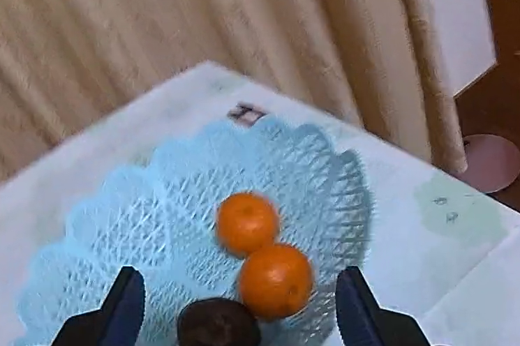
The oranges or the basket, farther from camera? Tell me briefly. Farther: the basket
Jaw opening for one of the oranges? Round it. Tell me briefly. 0.04 m, roughly.
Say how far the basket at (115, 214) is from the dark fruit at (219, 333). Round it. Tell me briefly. About 0.15 m.
